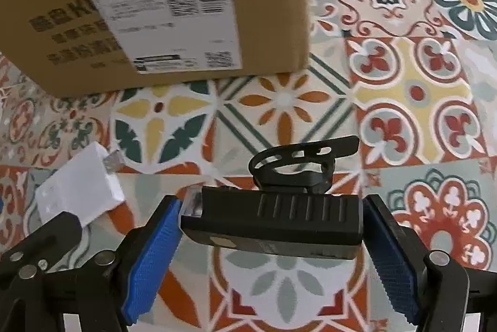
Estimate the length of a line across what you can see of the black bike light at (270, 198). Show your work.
Real size ≈ 6.8 cm
Edges: (185, 198), (359, 198)
Size in pixels = 359 - 185 = 174 px
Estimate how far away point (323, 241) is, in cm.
9.8
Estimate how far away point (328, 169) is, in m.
0.128
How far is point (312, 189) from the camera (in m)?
0.118
